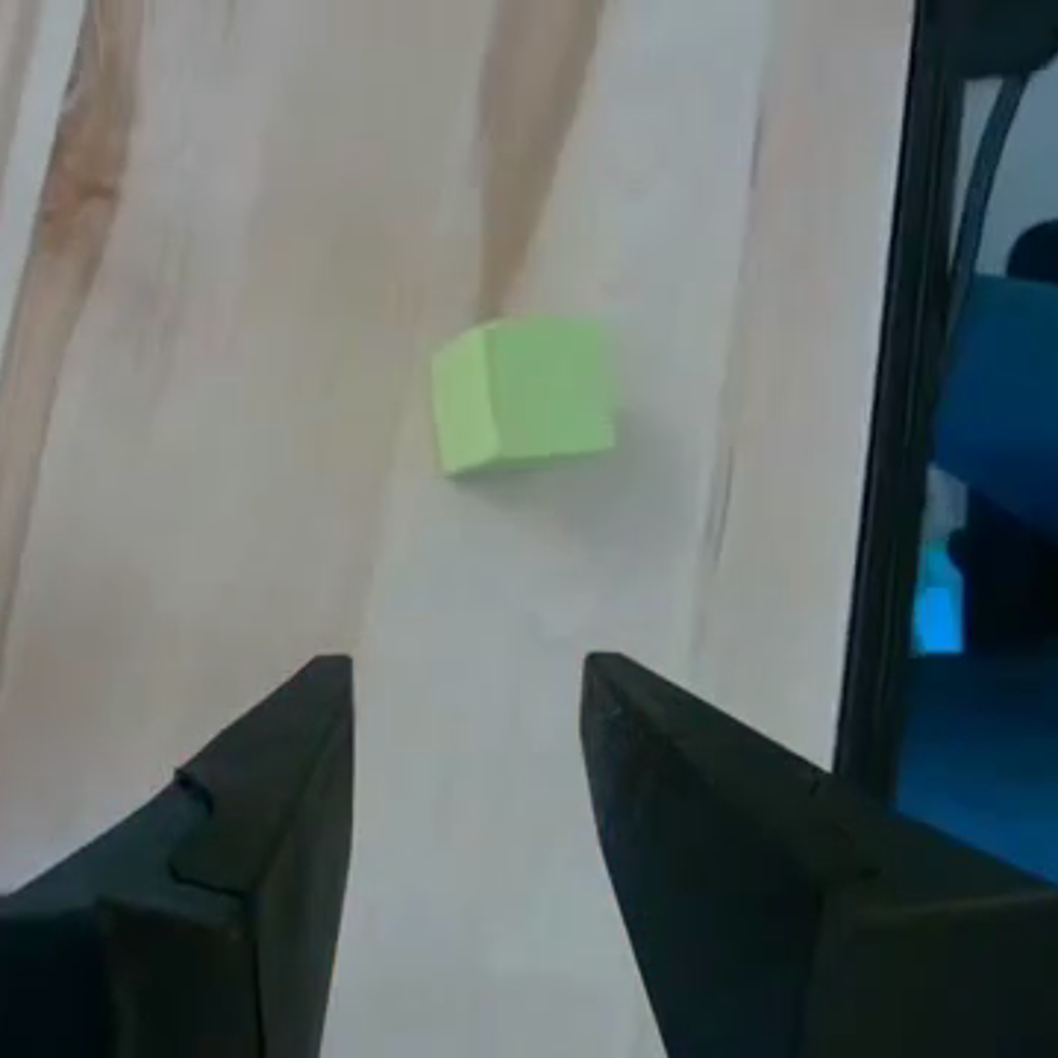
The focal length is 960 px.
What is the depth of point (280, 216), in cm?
22.1
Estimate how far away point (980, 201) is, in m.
0.282
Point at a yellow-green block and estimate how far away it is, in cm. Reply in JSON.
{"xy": [518, 377], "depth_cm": 20.2}
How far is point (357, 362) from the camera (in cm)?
22.5
